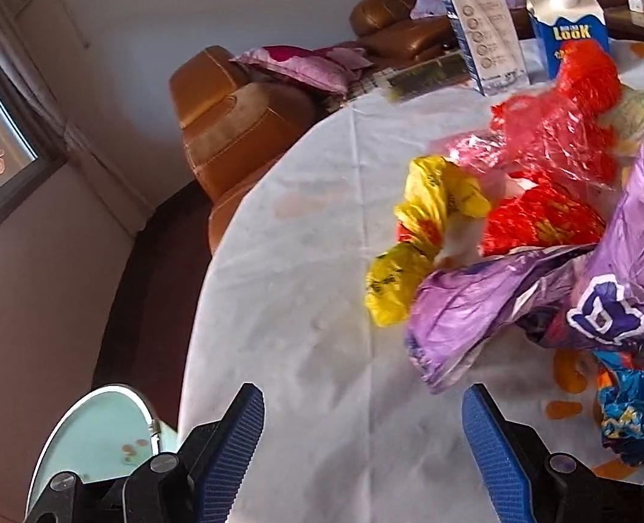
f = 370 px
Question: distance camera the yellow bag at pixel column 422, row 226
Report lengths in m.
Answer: 0.182 m

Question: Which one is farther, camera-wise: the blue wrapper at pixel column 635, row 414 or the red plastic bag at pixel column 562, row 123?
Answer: the red plastic bag

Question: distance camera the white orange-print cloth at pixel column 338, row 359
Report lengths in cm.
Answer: 16.7 cm

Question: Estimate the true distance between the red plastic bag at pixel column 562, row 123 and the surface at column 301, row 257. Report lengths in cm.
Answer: 17.8 cm

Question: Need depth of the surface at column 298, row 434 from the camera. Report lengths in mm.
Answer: 139 mm

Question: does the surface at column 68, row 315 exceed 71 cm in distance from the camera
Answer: yes

